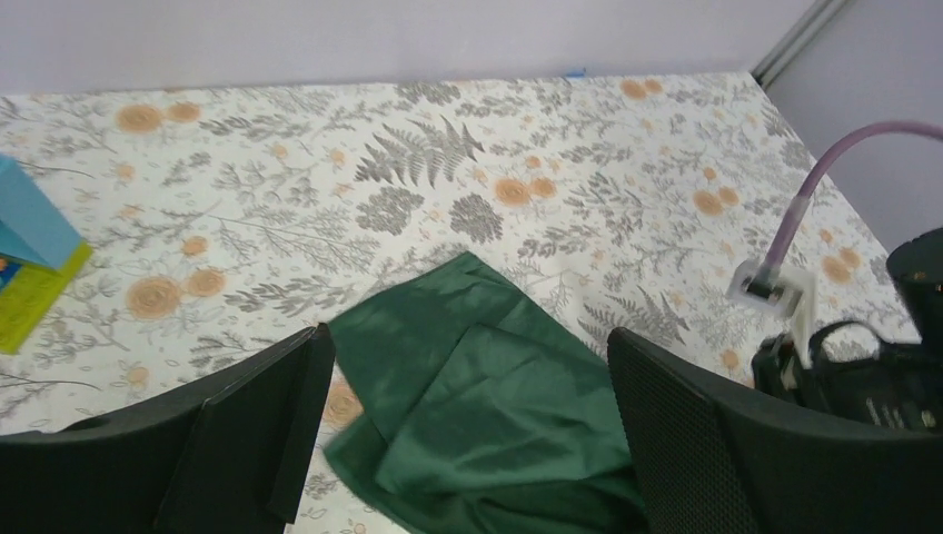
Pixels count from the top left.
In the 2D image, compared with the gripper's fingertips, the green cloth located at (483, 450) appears lower.
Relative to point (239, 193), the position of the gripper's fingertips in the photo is lower.
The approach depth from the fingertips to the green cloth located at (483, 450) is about 2 inches.
